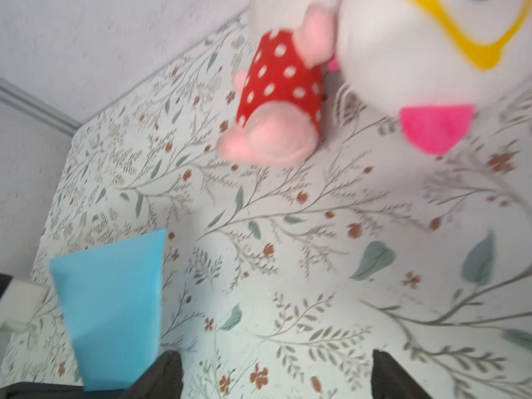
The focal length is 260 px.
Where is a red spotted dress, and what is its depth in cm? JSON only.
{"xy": [280, 80], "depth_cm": 19.2}
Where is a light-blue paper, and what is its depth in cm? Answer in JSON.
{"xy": [109, 278], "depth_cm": 20.4}
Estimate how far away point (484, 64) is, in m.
0.131
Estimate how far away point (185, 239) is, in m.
0.298
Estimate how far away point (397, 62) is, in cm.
14.4
